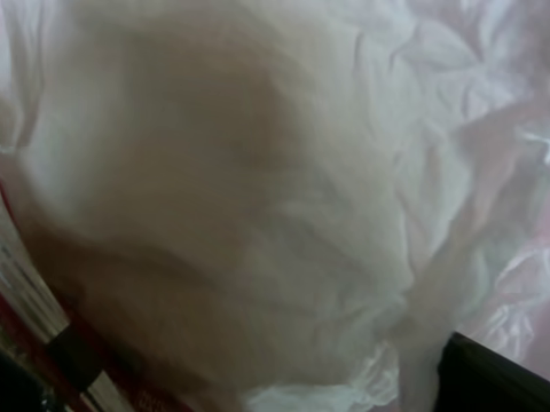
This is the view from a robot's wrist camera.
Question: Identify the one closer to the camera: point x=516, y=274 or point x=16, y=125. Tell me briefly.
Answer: Point x=16, y=125, it seems.

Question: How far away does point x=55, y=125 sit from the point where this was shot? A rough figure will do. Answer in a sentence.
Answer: It's about 0.09m away.

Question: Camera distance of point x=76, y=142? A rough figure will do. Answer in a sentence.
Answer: Point x=76, y=142 sits about 0.09m away.

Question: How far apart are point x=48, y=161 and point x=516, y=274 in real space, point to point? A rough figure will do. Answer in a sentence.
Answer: It comes to 0.14m.

